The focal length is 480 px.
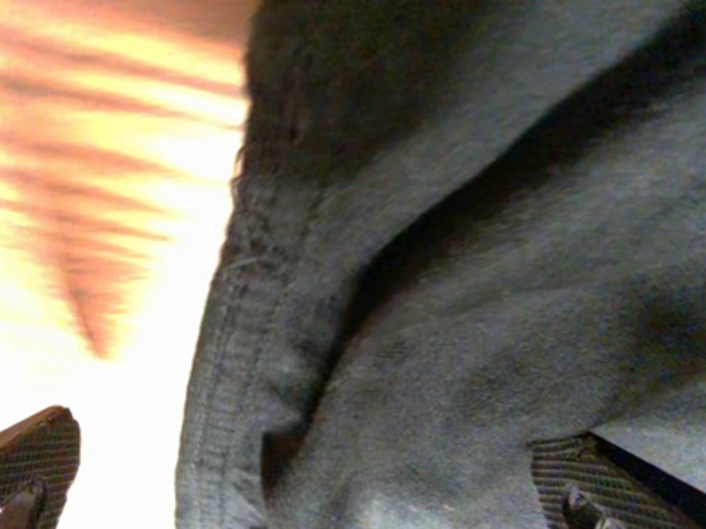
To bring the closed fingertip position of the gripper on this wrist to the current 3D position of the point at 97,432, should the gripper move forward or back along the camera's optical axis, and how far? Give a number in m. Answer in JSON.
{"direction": "forward", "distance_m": 0.025}

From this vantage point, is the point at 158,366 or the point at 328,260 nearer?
the point at 328,260

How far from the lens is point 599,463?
79 mm

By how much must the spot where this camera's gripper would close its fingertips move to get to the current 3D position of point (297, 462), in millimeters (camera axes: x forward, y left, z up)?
(16, 3, -12)

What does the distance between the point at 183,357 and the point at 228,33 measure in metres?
0.065

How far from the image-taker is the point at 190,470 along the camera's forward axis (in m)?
0.120

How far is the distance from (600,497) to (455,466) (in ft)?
0.110

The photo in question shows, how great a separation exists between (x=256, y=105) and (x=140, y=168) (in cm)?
2.2

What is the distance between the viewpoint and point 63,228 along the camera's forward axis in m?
0.079

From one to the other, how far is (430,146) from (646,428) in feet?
0.236

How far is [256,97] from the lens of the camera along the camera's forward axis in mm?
63

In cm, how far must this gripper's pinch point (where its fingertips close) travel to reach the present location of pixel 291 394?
0.9

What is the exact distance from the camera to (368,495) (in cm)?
11.5

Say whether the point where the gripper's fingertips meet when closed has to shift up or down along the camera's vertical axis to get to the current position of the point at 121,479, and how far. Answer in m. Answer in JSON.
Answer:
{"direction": "down", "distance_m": 0.030}

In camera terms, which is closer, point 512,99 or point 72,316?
point 512,99

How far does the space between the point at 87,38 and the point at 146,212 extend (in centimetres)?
2.7

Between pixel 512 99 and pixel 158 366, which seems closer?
pixel 512 99

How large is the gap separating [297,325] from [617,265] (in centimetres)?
5.3

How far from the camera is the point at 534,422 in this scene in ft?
0.315

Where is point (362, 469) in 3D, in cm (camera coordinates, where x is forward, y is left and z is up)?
(11.0, -0.2, -4.7)

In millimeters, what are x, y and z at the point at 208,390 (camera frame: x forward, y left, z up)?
(100, 31, -27)

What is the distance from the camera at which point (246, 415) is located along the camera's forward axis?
0.102m

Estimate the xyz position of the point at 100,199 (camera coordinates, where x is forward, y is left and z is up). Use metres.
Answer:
(0.075, 0.041, 0.011)

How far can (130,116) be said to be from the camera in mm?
65

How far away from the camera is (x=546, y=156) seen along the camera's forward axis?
0.067 metres
